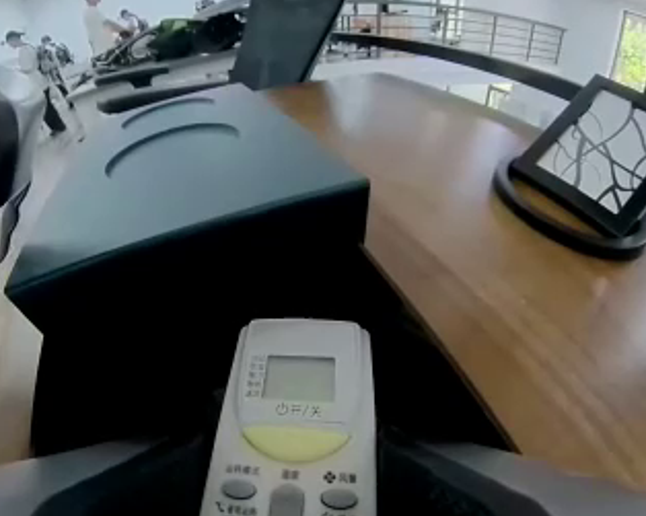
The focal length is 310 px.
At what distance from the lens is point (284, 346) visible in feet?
0.323

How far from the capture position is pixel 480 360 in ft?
0.460

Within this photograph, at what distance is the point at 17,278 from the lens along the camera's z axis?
0.265 ft

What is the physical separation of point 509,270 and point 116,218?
215 millimetres

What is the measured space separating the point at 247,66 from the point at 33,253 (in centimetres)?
99.1

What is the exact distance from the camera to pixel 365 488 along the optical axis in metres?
0.076

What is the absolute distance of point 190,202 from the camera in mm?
115

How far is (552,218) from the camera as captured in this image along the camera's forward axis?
207mm

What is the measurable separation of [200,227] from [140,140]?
12.0 centimetres

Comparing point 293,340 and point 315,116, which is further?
point 315,116

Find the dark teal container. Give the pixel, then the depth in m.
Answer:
(192, 216), 0.108 m

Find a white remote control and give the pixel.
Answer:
[284,494]

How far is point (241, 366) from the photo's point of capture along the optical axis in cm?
9.4

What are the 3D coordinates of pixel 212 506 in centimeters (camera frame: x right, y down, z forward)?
(-2.9, 6.9, 6.7)

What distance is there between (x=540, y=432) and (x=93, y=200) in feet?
0.738

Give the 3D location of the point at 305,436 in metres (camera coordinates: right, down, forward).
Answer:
(-0.004, 0.052, 0.083)

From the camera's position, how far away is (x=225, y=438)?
80 mm

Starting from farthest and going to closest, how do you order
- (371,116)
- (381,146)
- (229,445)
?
(371,116) > (381,146) > (229,445)

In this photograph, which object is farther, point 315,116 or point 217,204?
point 315,116
